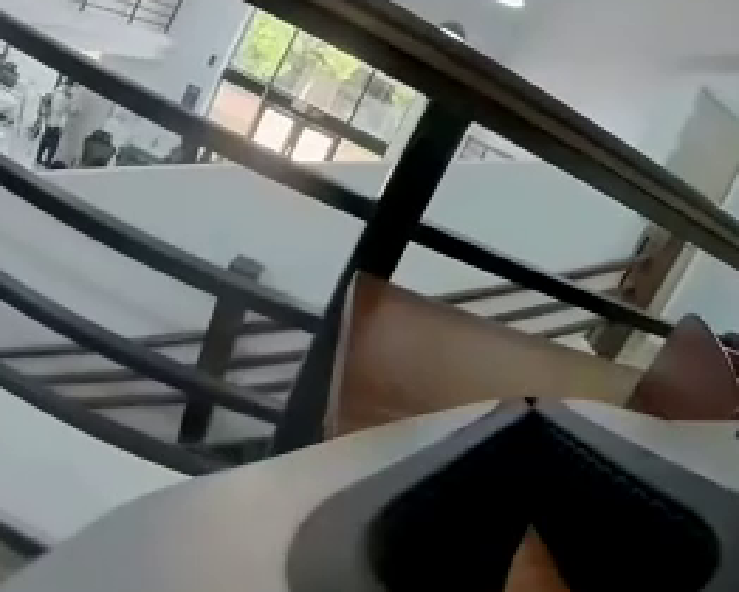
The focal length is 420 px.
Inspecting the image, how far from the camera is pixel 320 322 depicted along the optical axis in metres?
0.630

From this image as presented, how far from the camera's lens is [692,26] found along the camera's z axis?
6.579 ft

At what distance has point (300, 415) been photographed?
68.3 cm

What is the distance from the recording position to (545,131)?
486mm

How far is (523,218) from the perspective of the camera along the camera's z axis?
212.7cm

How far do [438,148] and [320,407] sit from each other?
0.414 metres

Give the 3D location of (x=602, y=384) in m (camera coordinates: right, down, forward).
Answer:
(0.304, 0.136, 0.531)

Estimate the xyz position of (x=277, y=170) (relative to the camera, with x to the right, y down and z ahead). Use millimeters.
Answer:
(-122, -155, 551)

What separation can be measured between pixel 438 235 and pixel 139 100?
43.1cm

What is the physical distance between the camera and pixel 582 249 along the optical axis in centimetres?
219.9

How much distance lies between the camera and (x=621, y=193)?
0.528 m

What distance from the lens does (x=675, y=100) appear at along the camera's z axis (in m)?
2.642

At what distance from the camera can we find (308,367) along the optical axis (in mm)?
648

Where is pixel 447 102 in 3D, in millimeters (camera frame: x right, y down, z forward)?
(85, -233, 479)

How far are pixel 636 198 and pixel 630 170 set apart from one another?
52mm
